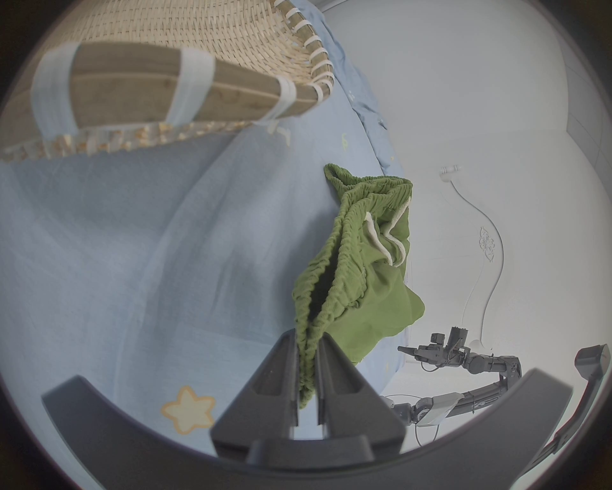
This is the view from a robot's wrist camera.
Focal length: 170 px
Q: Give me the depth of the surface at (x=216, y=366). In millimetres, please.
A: 83 millimetres
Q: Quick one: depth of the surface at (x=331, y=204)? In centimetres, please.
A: 22.9 centimetres
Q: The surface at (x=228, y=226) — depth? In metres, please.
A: 0.105 metres
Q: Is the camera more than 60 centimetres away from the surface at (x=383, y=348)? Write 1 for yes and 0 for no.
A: 0
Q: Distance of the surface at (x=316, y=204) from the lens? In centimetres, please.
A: 19.7 centimetres
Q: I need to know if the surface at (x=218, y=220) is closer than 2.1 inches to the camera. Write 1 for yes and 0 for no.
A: 0
